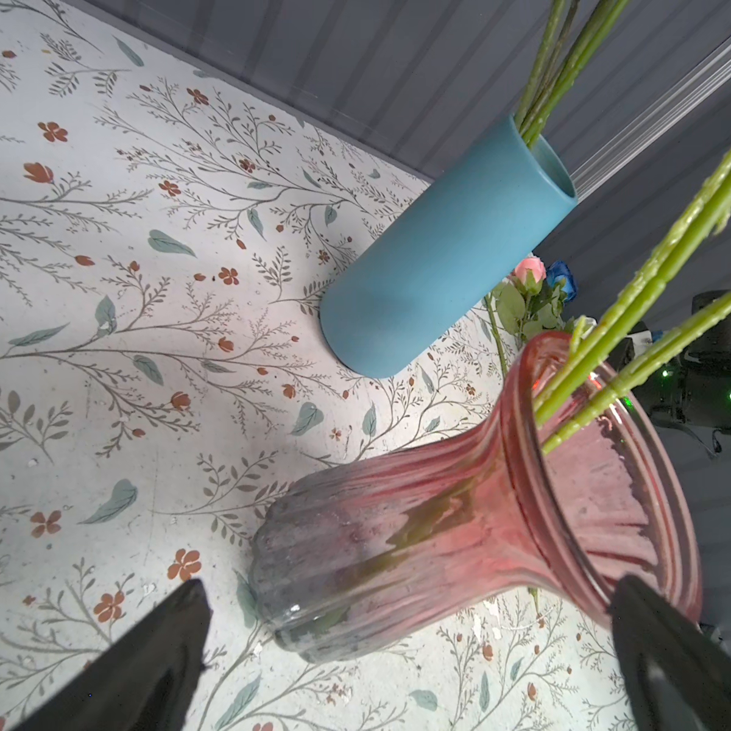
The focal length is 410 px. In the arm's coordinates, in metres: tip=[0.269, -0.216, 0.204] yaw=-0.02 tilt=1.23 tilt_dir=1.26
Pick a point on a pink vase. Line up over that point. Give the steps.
Pink vase: pixel (403, 534)
Where the gripper would land: (181, 655)
Gap right in the image ≈ 0.044 m
Gap up in the image ≈ 0.035 m
Image right, in the arm's axes = (cos(yaw), sin(yaw)) = (cos(-0.02), sin(-0.02)) = (1.000, -0.020)
Image up, in the arm's axes = (-sin(yaw), cos(yaw)) = (0.020, 1.000)
Move = gap right * image right + gap up * image up = 0.044 * (1.000, -0.020) + 0.035 * (0.020, 1.000) = (0.045, 0.034) m
Goal = tip + move = (0.269, -0.216) + (0.045, 0.034) = (0.314, -0.182) m
Distance to move = sqrt(0.045^2 + 0.034^2) = 0.056 m
Lined up already (within 0.02 m)? 0.056 >= 0.02, so no
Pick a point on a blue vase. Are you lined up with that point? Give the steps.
Blue vase: pixel (501, 199)
Where the gripper would land: (181, 655)
Gap right in the image ≈ 0.065 m
Gap up in the image ≈ 0.210 m
Image right, in the arm's axes = (cos(yaw), sin(yaw)) = (cos(-0.02), sin(-0.02)) = (1.000, -0.020)
Image up, in the arm's axes = (-sin(yaw), cos(yaw)) = (0.020, 1.000)
Move = gap right * image right + gap up * image up = 0.065 * (1.000, -0.020) + 0.210 * (0.020, 1.000) = (0.069, 0.209) m
Goal = tip + move = (0.269, -0.216) + (0.069, 0.209) = (0.338, -0.007) m
Distance to move = sqrt(0.069^2 + 0.209^2) = 0.220 m
Lined up (within 0.02 m)? 0.220 >= 0.02, so no
